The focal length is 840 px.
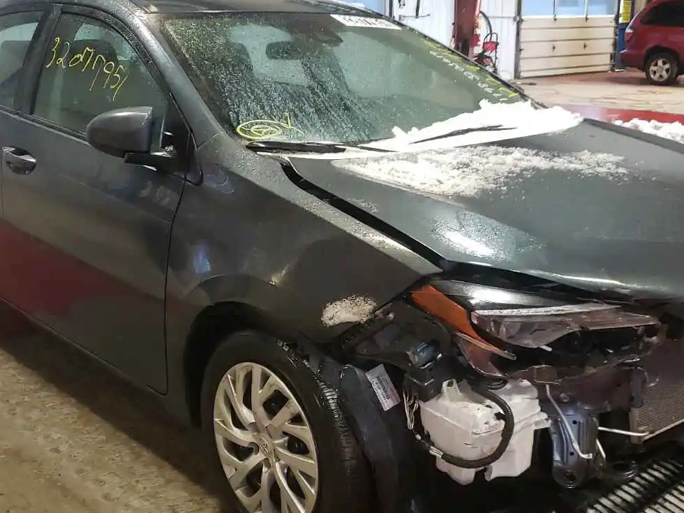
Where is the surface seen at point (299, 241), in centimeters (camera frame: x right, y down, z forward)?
(-10, -3, 201)

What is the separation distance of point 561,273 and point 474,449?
42cm

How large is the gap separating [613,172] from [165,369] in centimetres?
140

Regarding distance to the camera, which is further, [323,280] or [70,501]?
[70,501]

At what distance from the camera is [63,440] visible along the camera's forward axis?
117 inches

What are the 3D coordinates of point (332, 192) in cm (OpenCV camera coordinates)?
(-2, -15, 204)

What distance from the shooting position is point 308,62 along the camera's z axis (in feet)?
8.96

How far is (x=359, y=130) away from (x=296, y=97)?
22cm

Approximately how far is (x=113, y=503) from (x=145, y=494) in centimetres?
10

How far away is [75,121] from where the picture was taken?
2796 mm

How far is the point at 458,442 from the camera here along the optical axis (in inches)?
71.8

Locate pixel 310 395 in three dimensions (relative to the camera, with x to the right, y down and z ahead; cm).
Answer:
(-8, 34, 202)

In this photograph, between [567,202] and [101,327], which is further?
[101,327]

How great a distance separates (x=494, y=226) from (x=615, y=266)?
277 mm

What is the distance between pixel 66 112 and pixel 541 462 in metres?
1.91

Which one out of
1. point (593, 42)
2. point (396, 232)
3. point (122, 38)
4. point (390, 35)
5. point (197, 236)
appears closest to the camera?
point (396, 232)

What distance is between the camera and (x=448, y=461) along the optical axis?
73.0 inches

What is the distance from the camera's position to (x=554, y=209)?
2.02 metres

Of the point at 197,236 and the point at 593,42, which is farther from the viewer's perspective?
the point at 593,42

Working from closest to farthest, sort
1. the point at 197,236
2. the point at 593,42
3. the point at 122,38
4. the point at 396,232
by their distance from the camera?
the point at 396,232, the point at 197,236, the point at 122,38, the point at 593,42

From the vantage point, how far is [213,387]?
2344mm

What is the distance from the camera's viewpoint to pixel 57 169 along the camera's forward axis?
9.17ft

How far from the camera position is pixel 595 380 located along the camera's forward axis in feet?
6.43
